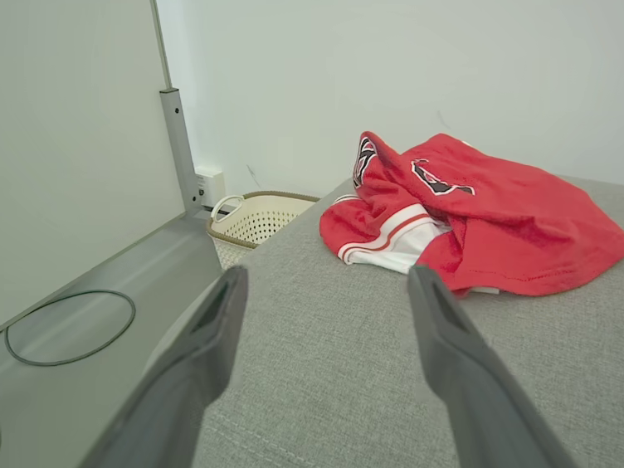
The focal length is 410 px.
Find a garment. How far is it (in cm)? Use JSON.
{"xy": [481, 216], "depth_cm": 31.1}
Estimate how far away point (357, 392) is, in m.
0.242
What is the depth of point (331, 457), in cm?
21.2
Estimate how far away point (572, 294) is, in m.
0.280
